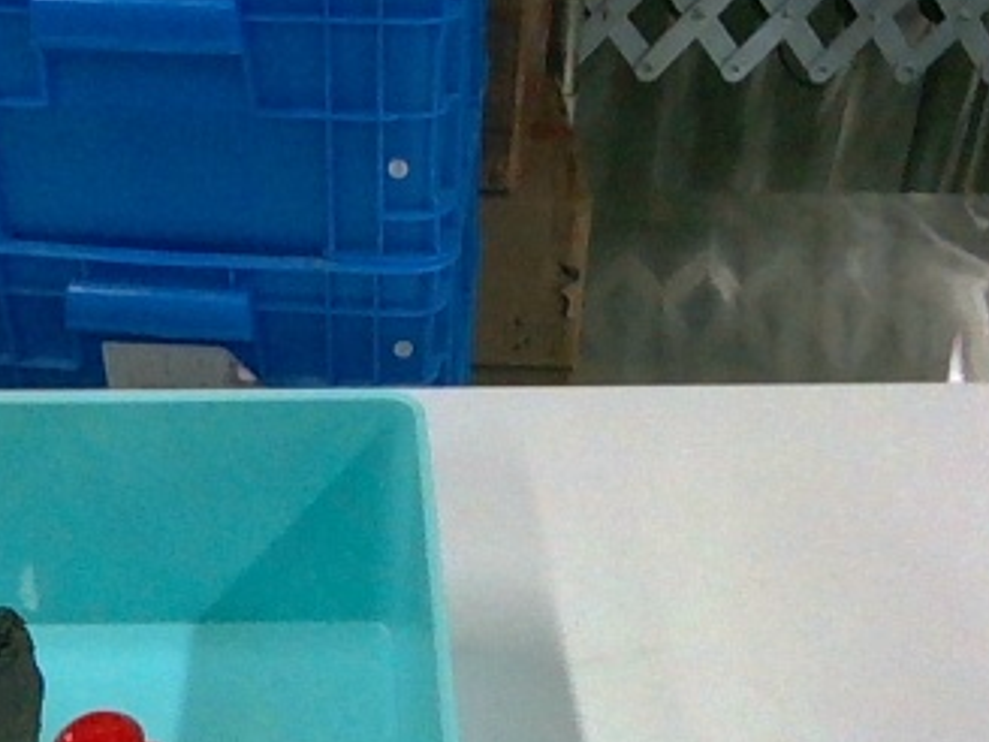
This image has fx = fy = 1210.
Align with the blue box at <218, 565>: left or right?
I'm going with left.

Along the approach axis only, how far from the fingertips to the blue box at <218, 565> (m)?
About 0.277 meters along the axis.

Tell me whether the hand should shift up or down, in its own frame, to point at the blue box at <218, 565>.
It's down.

